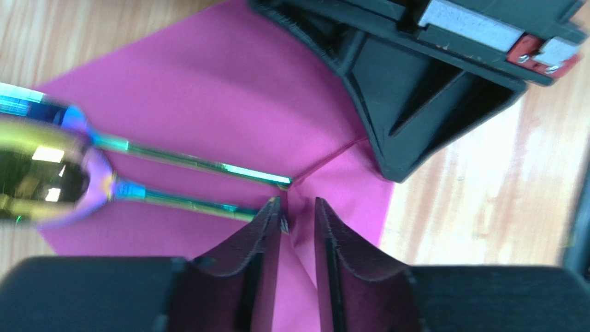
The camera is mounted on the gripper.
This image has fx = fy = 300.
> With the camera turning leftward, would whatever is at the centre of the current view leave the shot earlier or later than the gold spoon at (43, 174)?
Earlier.
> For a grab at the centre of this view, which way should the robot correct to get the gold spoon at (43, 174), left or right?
Left.
